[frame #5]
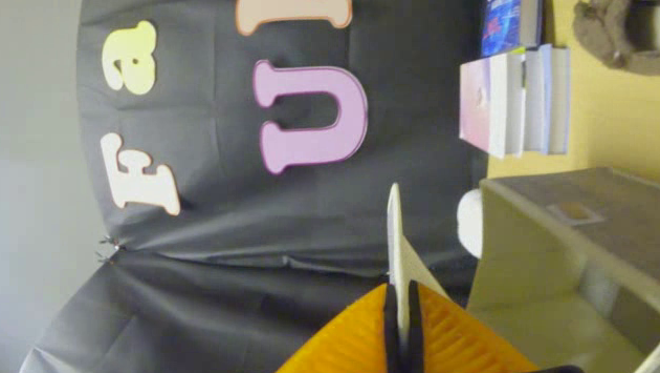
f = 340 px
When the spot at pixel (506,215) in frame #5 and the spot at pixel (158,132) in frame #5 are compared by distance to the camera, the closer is the spot at pixel (506,215) in frame #5.
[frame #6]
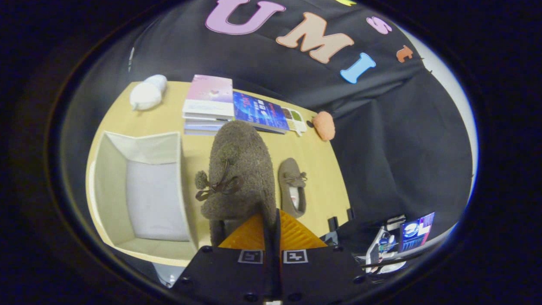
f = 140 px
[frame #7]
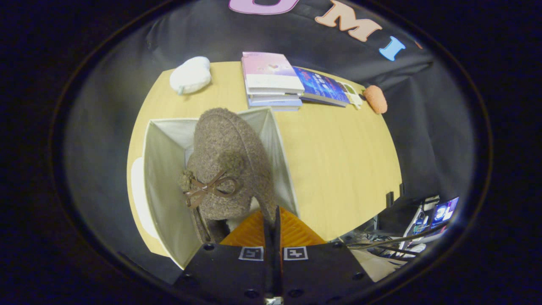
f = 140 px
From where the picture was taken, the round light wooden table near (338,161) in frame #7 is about 40.9 cm away.
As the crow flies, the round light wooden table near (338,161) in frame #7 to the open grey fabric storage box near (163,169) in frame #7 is 44.8 cm.
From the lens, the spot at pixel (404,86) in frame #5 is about 84.3 cm away.
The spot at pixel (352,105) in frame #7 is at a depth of 56.2 cm.
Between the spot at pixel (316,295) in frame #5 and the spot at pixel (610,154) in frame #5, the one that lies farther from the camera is the spot at pixel (316,295) in frame #5.
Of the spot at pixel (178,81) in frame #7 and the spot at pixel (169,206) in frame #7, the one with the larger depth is the spot at pixel (178,81) in frame #7.
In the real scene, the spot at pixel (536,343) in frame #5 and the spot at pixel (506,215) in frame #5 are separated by 15.9 cm, point to point.
